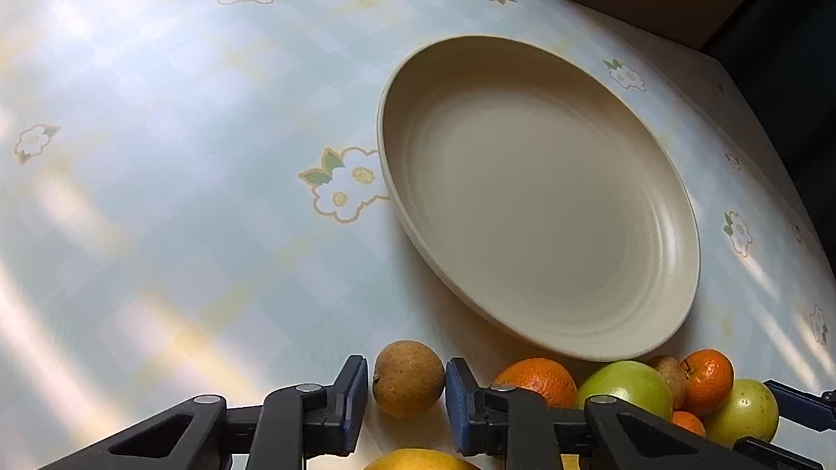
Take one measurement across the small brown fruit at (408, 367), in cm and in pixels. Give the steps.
True span ≈ 2.7 cm
Endpoints: (408, 340), (408, 417)
Span in the image = 417 - 340 = 77 px
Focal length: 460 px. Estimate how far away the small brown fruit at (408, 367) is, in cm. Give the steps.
Distance = focal length * true span / span in the image = 460 * 2.7 / 77 = 16.1 cm
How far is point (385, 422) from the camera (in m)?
0.166
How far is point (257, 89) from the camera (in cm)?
21.7
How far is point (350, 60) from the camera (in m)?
0.246
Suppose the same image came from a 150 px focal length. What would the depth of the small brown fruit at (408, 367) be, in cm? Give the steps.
Distance = focal length * true span / span in the image = 150 * 2.7 / 77 = 5.3 cm
